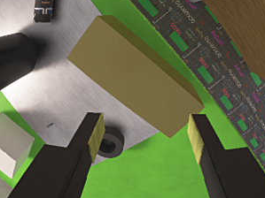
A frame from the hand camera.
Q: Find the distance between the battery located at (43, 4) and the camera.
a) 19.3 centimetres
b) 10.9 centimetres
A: a)
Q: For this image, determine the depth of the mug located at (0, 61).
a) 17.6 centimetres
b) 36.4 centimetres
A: a)
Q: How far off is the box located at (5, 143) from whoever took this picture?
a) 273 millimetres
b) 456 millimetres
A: a)
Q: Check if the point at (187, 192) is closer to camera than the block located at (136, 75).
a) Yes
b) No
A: b)
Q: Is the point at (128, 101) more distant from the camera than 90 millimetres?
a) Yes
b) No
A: a)
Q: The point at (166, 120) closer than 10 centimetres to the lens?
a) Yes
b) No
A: b)
